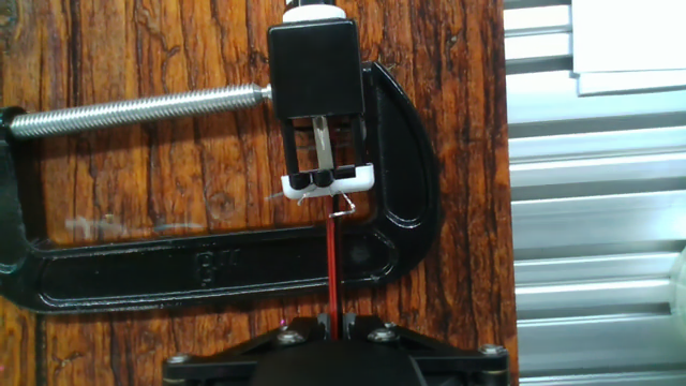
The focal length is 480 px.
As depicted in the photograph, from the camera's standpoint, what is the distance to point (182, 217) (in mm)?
320

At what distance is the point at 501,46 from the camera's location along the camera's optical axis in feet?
0.994

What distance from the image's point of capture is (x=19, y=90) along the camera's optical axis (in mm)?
319

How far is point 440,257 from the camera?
1.028 feet

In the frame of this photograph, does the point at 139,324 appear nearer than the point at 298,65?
No

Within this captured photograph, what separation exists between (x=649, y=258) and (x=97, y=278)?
0.352 m

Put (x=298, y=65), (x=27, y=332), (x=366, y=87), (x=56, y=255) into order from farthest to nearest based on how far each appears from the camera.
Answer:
(x=27, y=332) → (x=56, y=255) → (x=366, y=87) → (x=298, y=65)

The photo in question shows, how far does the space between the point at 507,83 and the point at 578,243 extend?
112mm

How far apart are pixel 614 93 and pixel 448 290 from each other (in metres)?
0.160

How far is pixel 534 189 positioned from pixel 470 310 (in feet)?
0.289

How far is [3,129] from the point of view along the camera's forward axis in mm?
297

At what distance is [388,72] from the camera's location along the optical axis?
0.307 metres

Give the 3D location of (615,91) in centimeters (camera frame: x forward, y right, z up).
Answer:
(30.2, 16.7, 6.0)

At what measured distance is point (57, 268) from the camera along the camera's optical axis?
31.2 centimetres

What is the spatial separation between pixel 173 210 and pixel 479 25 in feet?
0.753

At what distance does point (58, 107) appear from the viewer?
1.045 feet

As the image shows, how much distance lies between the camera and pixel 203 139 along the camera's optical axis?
0.316 m

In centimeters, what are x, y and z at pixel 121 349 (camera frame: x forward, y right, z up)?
(32.8, -15.2, -10.8)

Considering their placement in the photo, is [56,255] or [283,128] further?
[56,255]

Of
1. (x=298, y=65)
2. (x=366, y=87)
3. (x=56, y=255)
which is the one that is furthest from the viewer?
(x=56, y=255)

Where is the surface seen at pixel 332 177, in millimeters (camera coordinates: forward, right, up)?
(227, -6, 5)

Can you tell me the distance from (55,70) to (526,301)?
1.120ft
